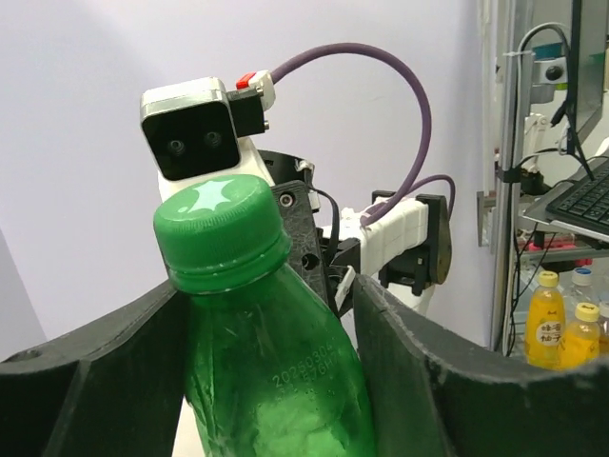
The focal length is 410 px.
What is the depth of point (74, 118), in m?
0.799
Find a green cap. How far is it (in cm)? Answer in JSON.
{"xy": [221, 237], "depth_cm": 10.1}
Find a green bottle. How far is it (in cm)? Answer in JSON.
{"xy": [277, 397], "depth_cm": 11.1}
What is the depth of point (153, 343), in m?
0.084
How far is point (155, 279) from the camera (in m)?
0.920
